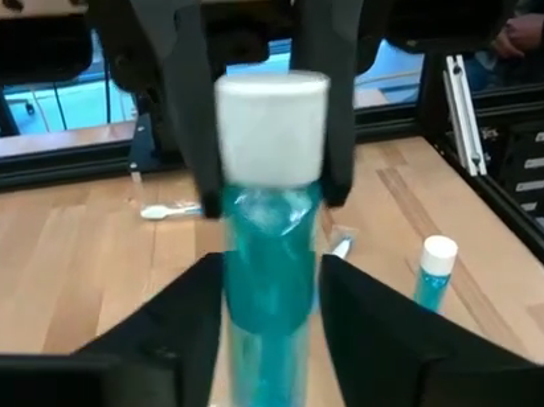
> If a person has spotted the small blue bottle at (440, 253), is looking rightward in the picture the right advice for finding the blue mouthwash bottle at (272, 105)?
no
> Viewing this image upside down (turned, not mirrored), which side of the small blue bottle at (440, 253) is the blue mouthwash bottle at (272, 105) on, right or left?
right
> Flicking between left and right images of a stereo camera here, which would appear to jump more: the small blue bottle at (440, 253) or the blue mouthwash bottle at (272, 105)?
the blue mouthwash bottle
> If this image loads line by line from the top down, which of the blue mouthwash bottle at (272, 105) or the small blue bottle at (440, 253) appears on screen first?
the blue mouthwash bottle
